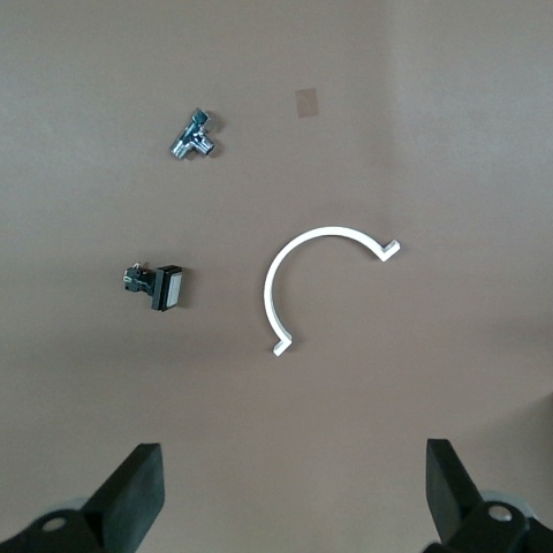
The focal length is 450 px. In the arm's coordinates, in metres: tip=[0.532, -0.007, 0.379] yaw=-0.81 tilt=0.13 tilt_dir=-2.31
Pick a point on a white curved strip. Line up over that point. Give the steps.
White curved strip: at (288, 250)
Where the gripper would land: (313, 263)
Offset right in the picture ≈ -0.027 m
Offset up in the picture ≈ 0.018 m
Picture right, in the arm's axes = (cos(yaw), sin(yaw)) = (cos(-0.81), sin(-0.81)) = (0.689, -0.724)
Picture up, in the arm's axes = (-sin(yaw), cos(yaw)) = (0.724, 0.689)
Move = offset right * picture right + offset up * picture up = -0.027 * (0.689, -0.724) + 0.018 * (0.724, 0.689) = (-0.006, 0.032) m
Target = tip + move = (0.532, -0.007) + (-0.006, 0.032) = (0.526, 0.025) m
Distance to move = sqrt((-0.006)^2 + 0.032^2) = 0.033 m
Lined up already (within 0.02 m)? 0.033 >= 0.02, so no
